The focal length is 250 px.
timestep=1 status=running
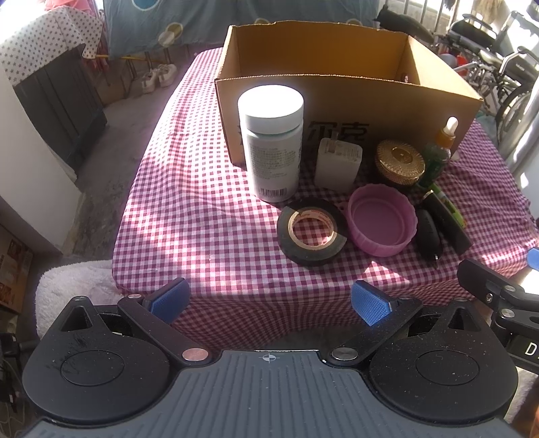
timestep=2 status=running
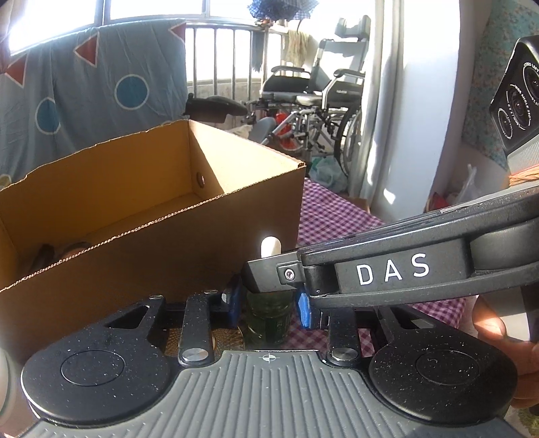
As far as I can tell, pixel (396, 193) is 40.1in from the camera.
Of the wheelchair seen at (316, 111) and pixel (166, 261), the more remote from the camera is the wheelchair seen at (316, 111).
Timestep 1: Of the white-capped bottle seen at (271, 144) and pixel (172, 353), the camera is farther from the white-capped bottle seen at (271, 144).
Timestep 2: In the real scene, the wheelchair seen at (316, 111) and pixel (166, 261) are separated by 42.8in, point to point.
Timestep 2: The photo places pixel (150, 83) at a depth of 44.8in.
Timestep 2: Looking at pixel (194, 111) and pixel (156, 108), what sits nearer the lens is pixel (194, 111).
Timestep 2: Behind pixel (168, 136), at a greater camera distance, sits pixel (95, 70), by 23.9in.
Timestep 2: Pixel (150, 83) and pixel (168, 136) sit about 47.4in from each other.
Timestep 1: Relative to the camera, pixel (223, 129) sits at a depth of 9.2in.
